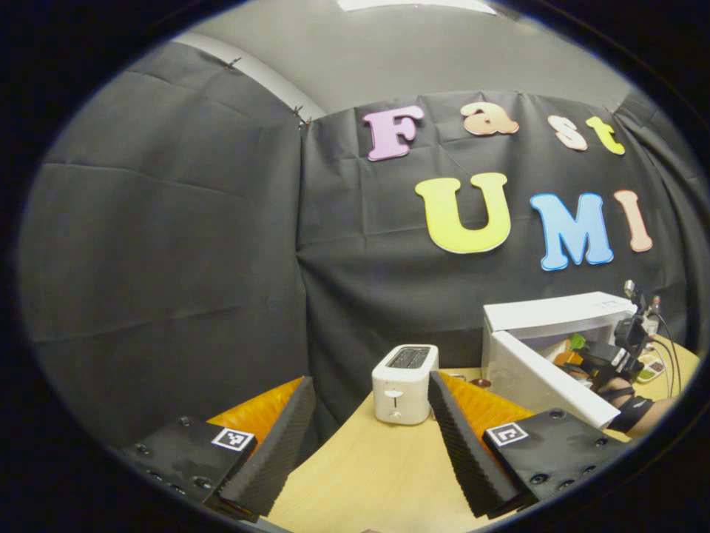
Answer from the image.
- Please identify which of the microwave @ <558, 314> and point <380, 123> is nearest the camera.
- The microwave @ <558, 314> is nearer.
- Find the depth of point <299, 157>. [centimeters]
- Roughly 107.1 centimeters.
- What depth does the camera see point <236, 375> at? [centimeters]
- That's 57.4 centimeters.
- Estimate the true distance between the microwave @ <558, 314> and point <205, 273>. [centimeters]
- Roughly 92.9 centimeters.
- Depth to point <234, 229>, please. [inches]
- 27.2 inches from the camera.
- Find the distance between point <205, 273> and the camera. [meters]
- Its depth is about 0.576 meters.
